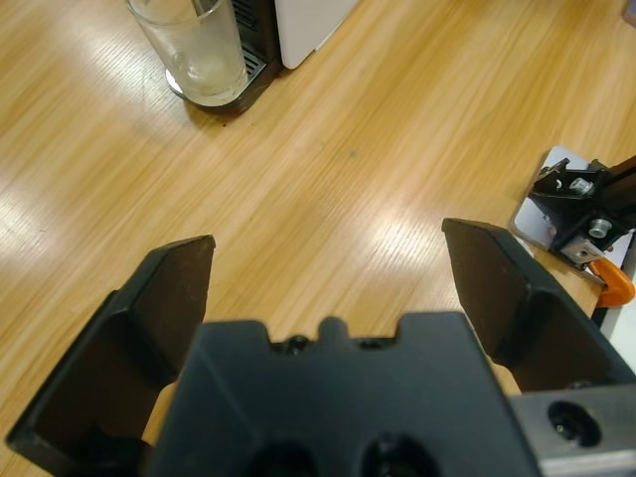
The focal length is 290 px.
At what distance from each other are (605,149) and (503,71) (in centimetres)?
14.1

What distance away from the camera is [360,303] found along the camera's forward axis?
0.267 metres

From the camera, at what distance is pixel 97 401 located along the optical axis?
0.217ft

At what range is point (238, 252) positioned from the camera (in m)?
0.272

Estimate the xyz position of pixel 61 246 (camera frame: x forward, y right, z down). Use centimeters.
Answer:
(26.6, -24.0, -1.0)

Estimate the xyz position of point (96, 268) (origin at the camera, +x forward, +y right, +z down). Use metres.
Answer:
(0.263, -0.204, 0.010)

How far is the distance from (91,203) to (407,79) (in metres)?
0.345

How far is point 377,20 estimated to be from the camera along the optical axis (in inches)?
13.29

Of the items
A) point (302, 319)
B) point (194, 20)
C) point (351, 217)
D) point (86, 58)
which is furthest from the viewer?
point (86, 58)

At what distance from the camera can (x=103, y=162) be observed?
0.286 meters

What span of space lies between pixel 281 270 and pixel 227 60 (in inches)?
7.09

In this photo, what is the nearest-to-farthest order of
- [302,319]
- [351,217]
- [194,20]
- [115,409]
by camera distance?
[115,409]
[194,20]
[302,319]
[351,217]

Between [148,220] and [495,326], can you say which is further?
[148,220]

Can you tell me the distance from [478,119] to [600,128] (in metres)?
0.144

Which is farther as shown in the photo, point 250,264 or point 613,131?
point 613,131

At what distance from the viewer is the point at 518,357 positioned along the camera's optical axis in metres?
0.085

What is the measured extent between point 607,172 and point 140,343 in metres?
0.355

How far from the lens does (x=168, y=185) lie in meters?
0.284

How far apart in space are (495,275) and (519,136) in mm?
304

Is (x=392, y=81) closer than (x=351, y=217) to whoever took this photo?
No

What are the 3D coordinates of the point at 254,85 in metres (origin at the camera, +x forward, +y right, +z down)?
(0.289, -0.068, -0.168)

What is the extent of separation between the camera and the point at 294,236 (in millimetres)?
278

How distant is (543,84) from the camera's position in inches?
12.95
